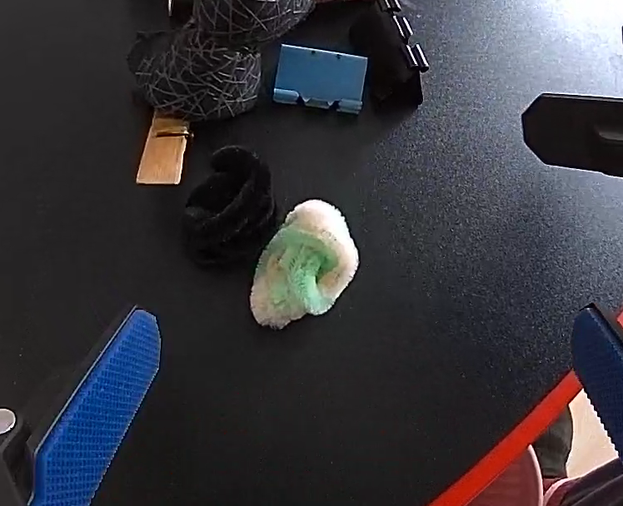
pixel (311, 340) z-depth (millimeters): 148
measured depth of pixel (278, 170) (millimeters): 166
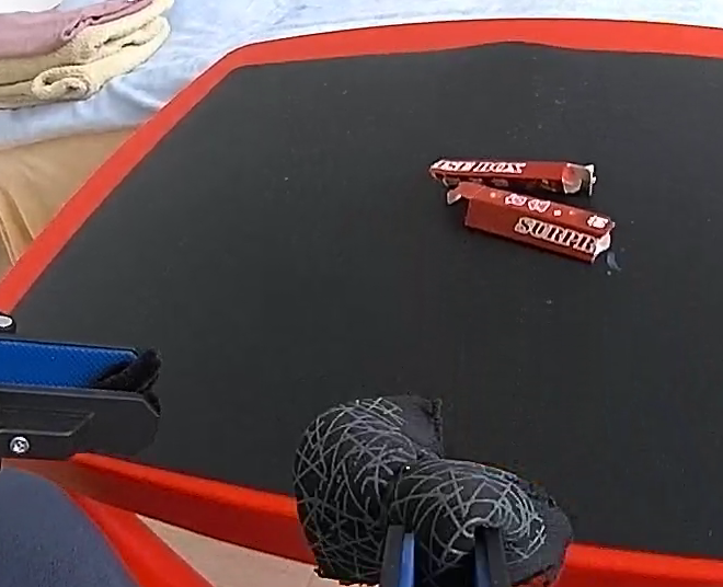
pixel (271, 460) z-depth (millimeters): 285
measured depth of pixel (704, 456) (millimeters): 231
